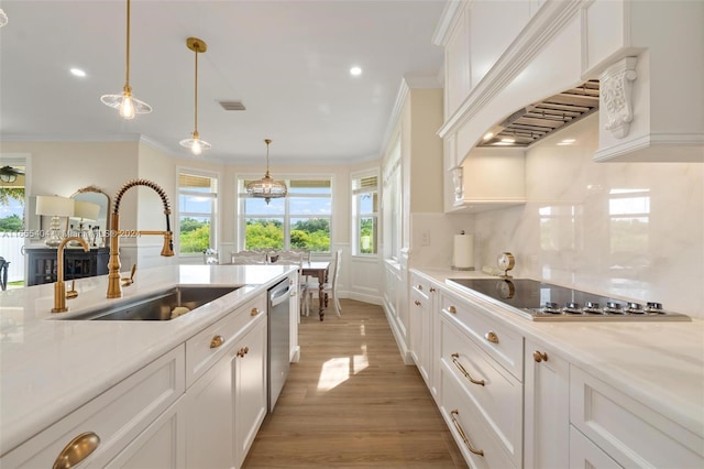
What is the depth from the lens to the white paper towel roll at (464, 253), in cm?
240.0
